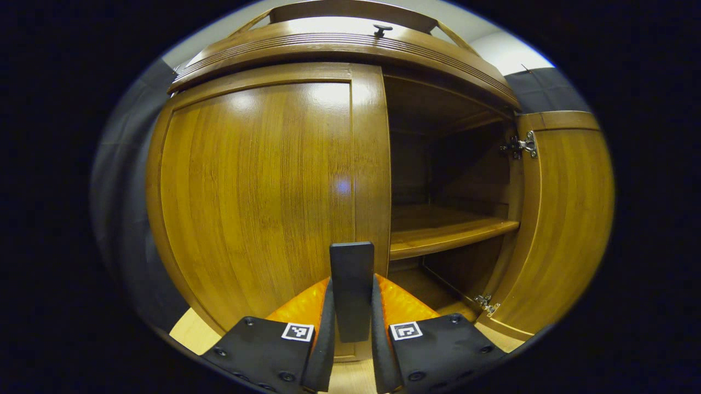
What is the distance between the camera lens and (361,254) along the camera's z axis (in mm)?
122

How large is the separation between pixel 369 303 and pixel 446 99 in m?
0.30

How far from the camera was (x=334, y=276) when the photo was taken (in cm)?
12.0

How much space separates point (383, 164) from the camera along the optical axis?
5.92 inches

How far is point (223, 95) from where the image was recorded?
11.0 cm

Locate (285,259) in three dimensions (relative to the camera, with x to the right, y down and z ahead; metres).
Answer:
(-0.060, 0.063, 0.146)

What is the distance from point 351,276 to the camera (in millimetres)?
120

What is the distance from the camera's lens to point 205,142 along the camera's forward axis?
0.12 meters

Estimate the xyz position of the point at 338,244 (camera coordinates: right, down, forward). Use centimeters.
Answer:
(-0.8, 3.7, 12.3)

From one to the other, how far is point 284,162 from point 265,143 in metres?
0.03

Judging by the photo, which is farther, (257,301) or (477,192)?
(477,192)

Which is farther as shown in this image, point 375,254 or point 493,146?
point 493,146

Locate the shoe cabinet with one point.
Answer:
[351,46]

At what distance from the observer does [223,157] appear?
0.12m

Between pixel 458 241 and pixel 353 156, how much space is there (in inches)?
6.45

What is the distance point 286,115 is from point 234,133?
0.168ft

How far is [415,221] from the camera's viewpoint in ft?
0.92

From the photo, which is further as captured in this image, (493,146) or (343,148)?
(493,146)
